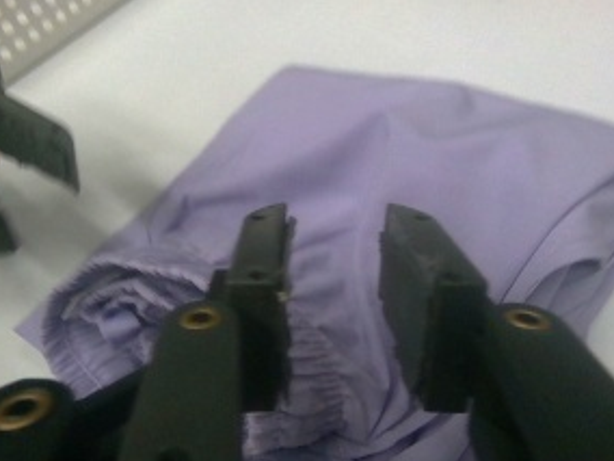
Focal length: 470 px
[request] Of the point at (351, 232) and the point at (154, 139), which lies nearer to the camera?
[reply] Pretty sure it's the point at (351, 232).
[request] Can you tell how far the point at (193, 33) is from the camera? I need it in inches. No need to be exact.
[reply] Close to 15 inches.
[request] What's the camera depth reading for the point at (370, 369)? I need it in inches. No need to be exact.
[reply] Approximately 7 inches.
